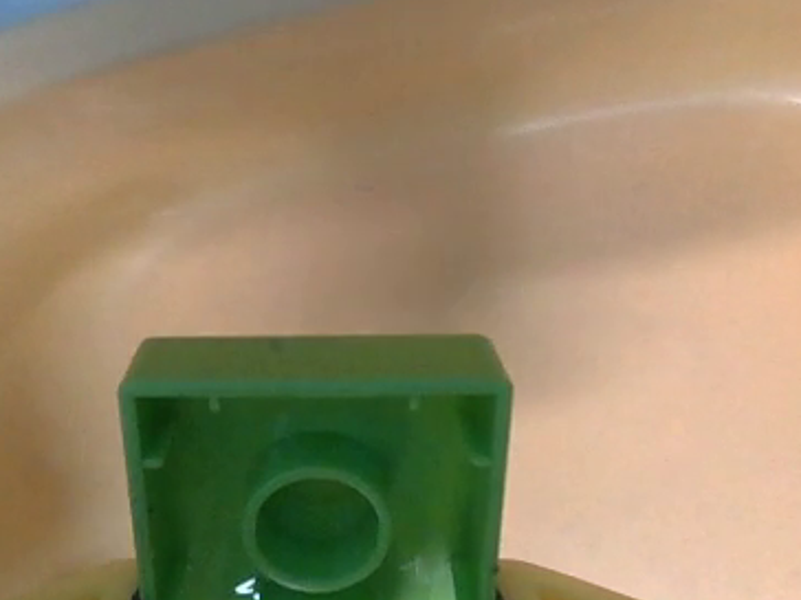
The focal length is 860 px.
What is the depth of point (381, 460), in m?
0.078
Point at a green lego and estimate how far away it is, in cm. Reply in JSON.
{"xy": [315, 475], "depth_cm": 7.4}
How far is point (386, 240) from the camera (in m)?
0.126
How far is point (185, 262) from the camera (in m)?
0.128
